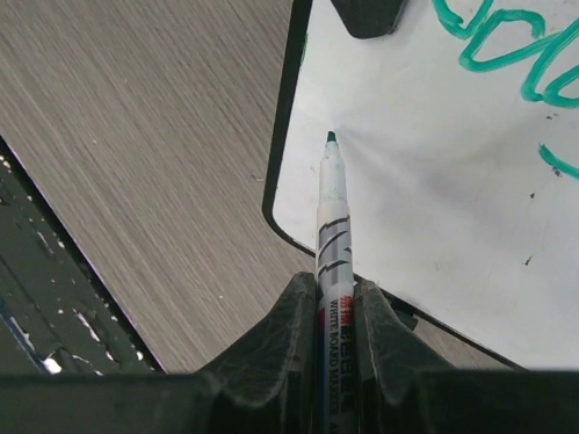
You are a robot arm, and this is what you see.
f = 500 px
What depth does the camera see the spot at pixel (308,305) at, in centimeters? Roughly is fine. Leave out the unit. 12
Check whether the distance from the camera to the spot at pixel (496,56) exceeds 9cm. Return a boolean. true
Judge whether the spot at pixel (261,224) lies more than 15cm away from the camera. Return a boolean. true
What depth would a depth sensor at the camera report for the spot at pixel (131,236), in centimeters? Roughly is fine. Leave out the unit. 31
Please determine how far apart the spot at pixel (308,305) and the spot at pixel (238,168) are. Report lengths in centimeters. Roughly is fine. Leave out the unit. 18
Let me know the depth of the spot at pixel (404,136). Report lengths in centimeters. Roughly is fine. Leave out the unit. 17
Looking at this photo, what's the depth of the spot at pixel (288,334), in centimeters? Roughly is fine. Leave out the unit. 10
